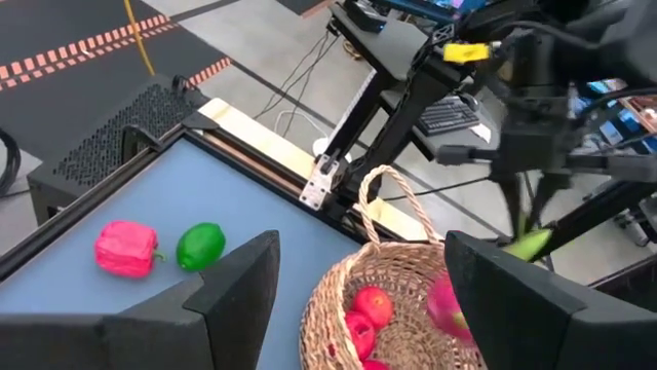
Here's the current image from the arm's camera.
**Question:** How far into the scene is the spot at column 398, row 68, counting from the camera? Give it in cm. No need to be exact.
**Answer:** 119 cm

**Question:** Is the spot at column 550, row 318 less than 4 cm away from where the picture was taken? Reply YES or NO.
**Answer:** NO

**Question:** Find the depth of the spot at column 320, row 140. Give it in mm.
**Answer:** 2313 mm

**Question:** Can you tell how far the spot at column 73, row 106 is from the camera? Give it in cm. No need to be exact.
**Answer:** 159 cm

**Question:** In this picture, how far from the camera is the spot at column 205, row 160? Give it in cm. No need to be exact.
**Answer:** 70 cm

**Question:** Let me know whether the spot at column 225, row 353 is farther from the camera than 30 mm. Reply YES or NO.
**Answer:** YES

